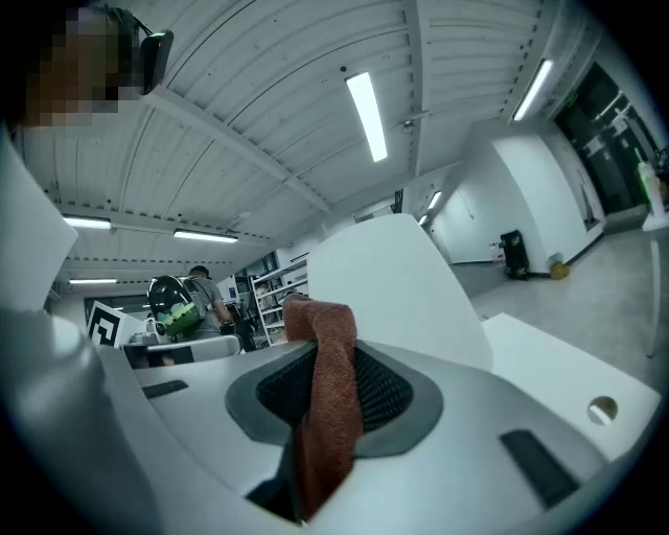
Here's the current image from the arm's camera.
What's the camera's distance to pixel <381, 132>? Answer: I'd say 1.39 meters.
Depth check: which is nearer the camera, pixel <379, 148> or pixel <312, 236>? Answer: pixel <379, 148>
At what distance from the camera does pixel <369, 187> appear? Answer: The camera is 3.25 meters from pixel <369, 187>.
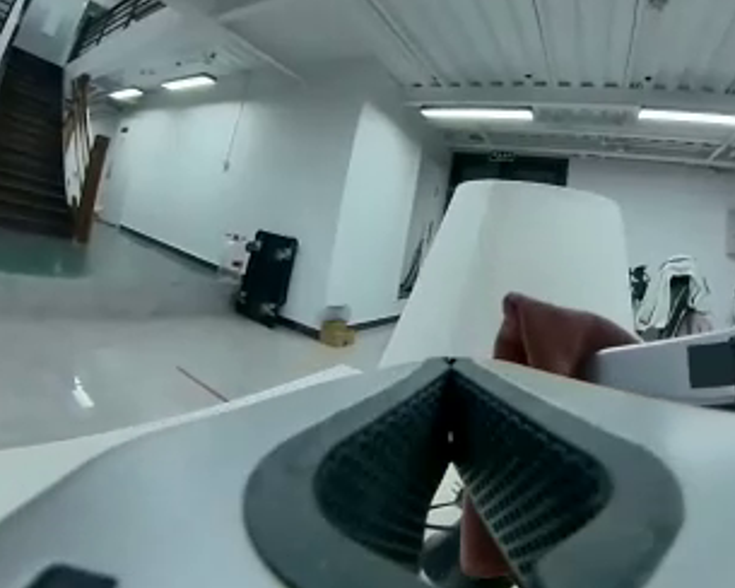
What's the camera's distance to pixel <213, 143>? Answer: I'd say 4.30 meters.
Depth check: which is nearer the camera, pixel <726, 201> or the shade @ <512, 261>? Answer: the shade @ <512, 261>
At what distance from the camera does pixel <379, 63> appear? Answer: The camera is 3.23 meters from pixel <379, 63>.
